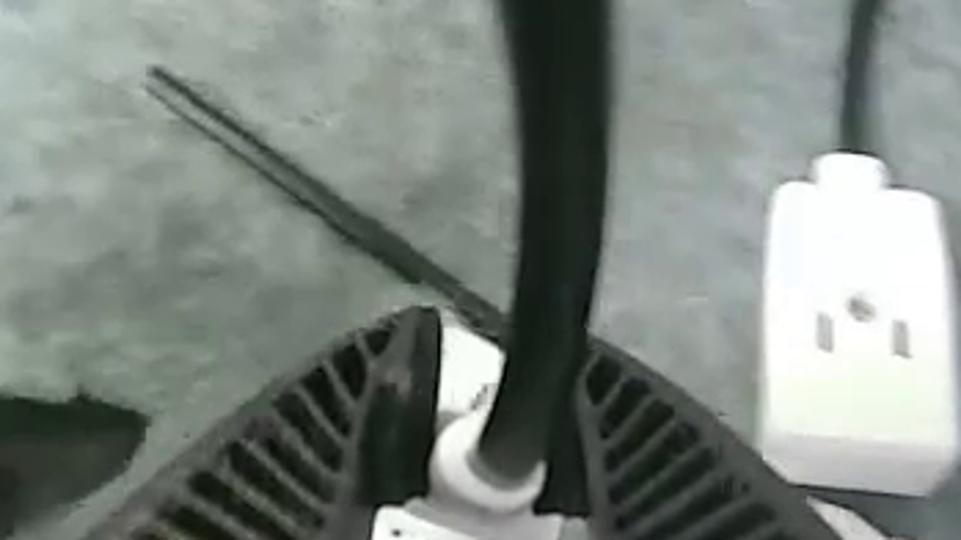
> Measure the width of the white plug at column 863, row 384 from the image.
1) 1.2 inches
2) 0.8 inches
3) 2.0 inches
1
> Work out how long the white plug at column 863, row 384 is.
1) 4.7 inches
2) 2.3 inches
2
